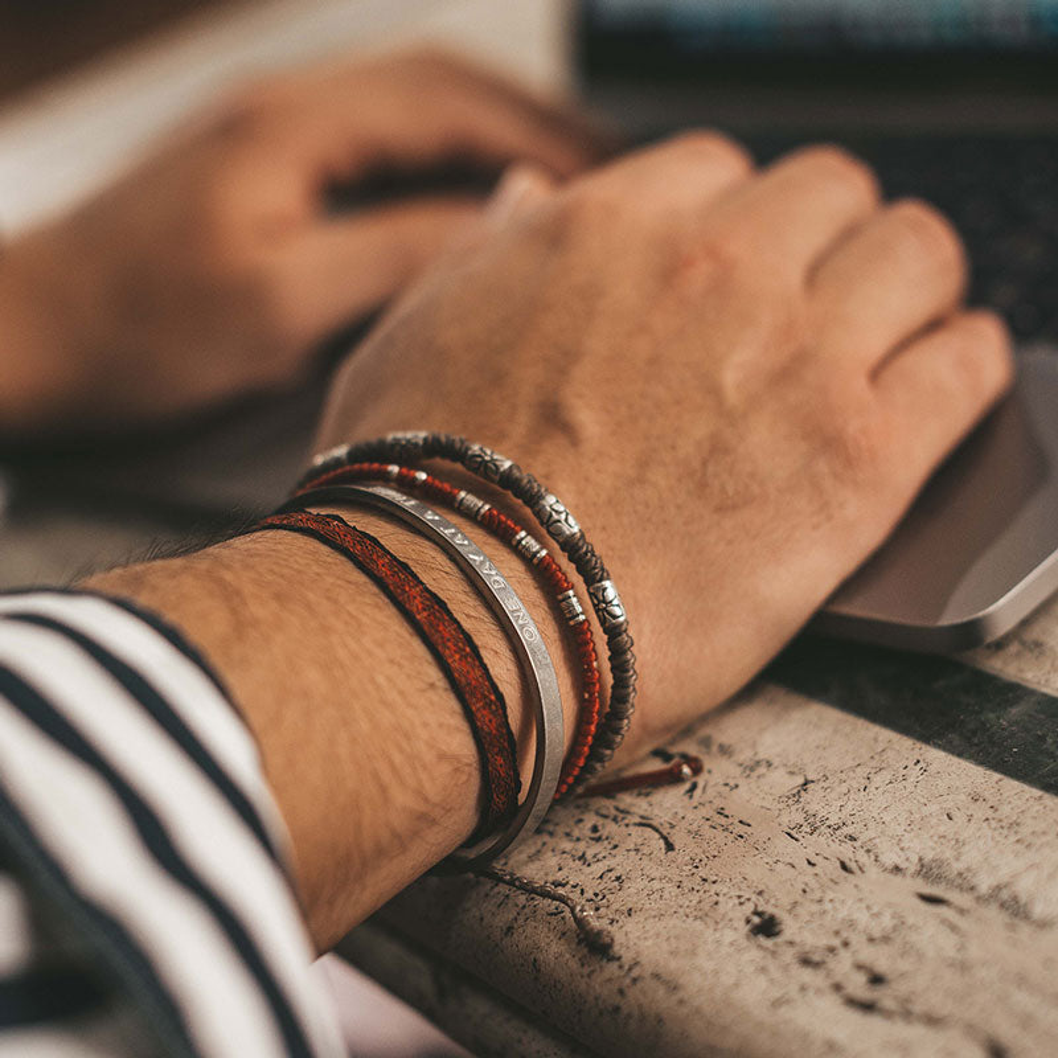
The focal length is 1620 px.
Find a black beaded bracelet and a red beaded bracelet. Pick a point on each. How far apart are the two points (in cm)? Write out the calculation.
Black beaded bracelet: pixel (553, 528), depth ≈ 25.3 cm
Red beaded bracelet: pixel (533, 558), depth ≈ 25.3 cm
Difference in the image plane ≈ 0.6 cm
Depth difference = 25.3 - 25.3 = 0.0 cm
Total distance = √(difference in the image plane² + depth difference²) = √(0.6² + 0.0²) = 0.6 cm
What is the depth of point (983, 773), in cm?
24.0
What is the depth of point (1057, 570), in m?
0.262
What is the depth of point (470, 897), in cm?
24.1
